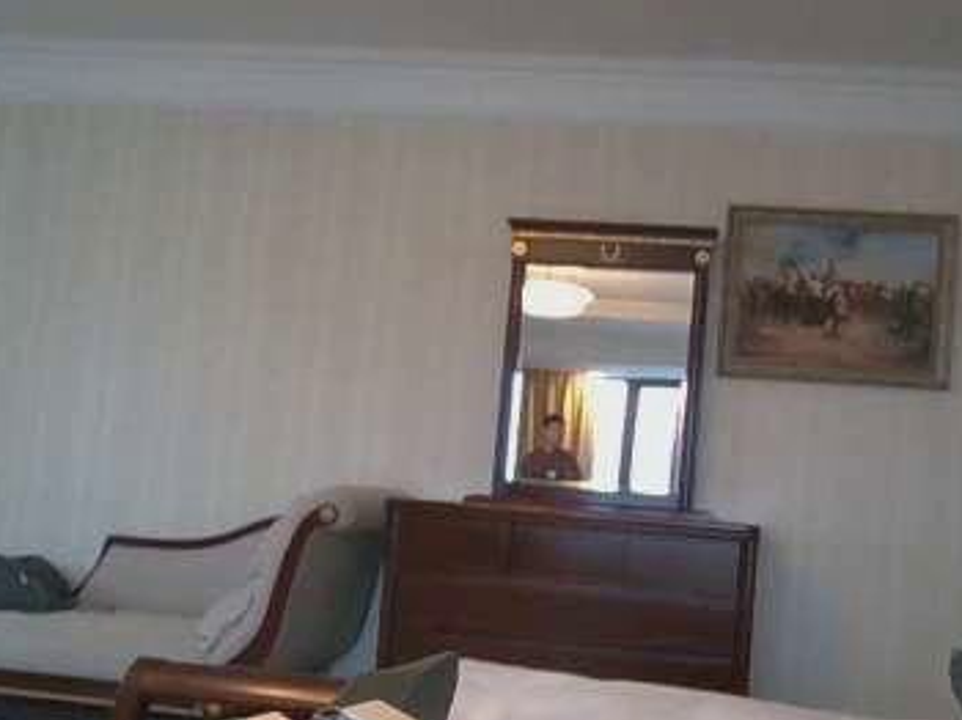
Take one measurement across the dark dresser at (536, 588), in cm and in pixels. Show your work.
True size ~ 108.0 cm
Edges: (386, 576), (751, 606)
Size in pixels = sqrt((751 - 386)**2 + (606 - 576)**2) = 366 px
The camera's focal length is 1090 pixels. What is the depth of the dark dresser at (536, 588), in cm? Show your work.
Depth = focal length * true size / size in pixels = 1090 * 108.0 / 366 = 321.6 cm
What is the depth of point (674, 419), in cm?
362.4
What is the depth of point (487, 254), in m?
3.739
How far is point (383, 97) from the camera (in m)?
3.810
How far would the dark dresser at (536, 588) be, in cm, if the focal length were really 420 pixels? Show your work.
Depth = focal length * true size / size in pixels = 420 * 108.0 / 366 = 123.9 cm
